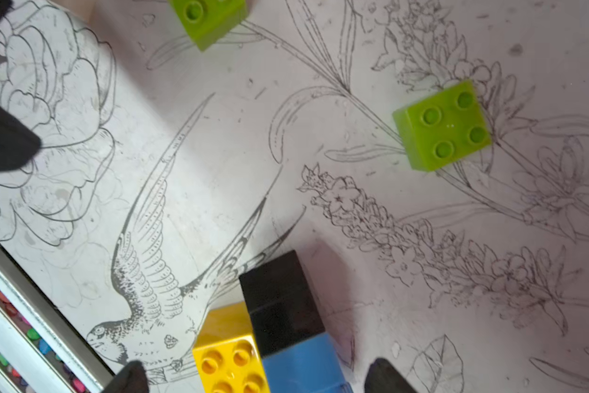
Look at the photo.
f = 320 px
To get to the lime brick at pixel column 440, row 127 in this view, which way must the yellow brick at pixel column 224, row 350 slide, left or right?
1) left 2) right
2
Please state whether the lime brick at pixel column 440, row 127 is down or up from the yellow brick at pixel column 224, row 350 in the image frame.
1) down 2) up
2
